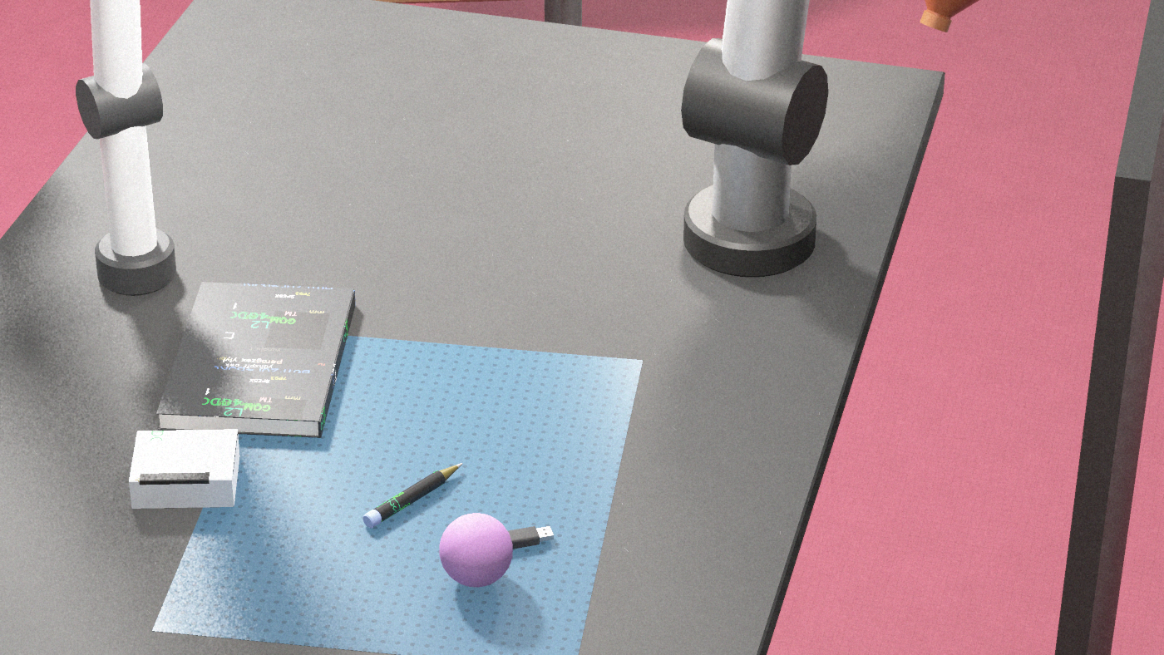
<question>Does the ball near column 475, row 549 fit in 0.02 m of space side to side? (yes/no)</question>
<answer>No</answer>
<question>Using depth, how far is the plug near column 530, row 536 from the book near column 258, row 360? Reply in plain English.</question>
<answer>It's about 0.33 m.</answer>
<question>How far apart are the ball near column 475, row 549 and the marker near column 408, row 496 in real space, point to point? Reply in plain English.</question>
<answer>Straight line: 0.13 m.</answer>
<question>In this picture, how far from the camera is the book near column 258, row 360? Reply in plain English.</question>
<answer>About 2.40 m from the camera.</answer>
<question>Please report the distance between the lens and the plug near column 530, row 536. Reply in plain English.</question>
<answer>It's about 2.22 m away.</answer>
